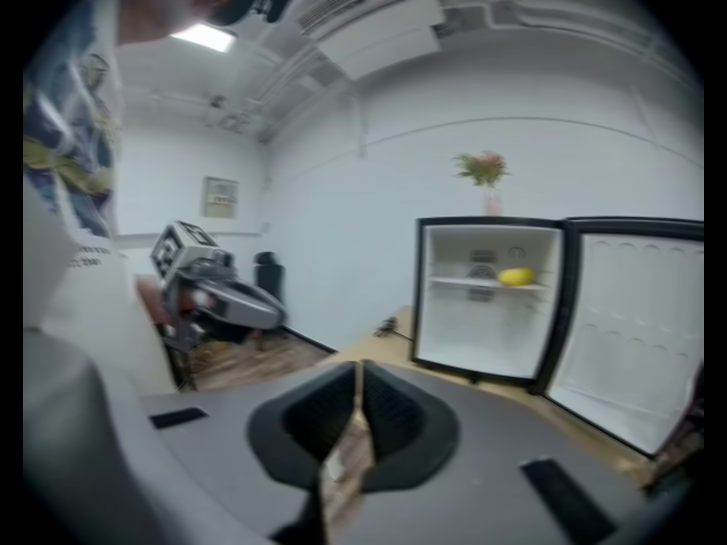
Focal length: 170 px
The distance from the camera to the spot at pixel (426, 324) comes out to twenty inches.
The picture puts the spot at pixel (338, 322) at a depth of sixty-four inches.
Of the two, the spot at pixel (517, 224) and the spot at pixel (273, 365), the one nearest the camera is the spot at pixel (517, 224).
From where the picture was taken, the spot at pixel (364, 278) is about fifty-six inches away.
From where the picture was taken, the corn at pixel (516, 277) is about fourteen inches away.
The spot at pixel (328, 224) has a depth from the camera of sixty-three inches.
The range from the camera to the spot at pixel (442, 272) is twenty-five inches.
